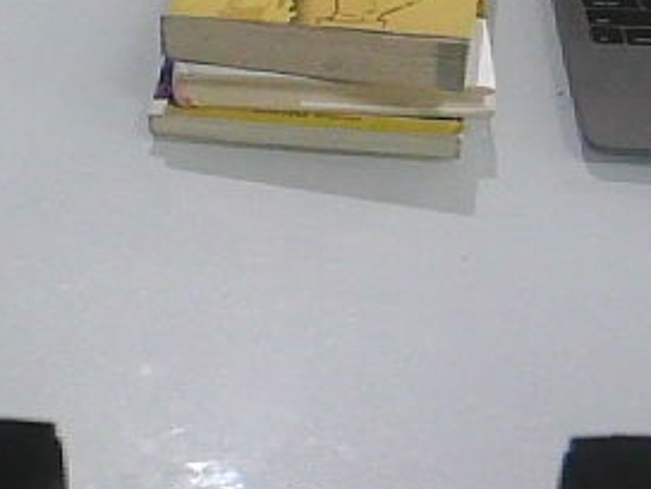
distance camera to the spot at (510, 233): 53.8 centimetres
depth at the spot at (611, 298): 50.9 centimetres
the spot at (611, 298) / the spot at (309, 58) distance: 17.6 centimetres
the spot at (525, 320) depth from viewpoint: 49.8 centimetres
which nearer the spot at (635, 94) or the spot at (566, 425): the spot at (566, 425)
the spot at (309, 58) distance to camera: 55.0 centimetres
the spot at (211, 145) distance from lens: 57.6 centimetres
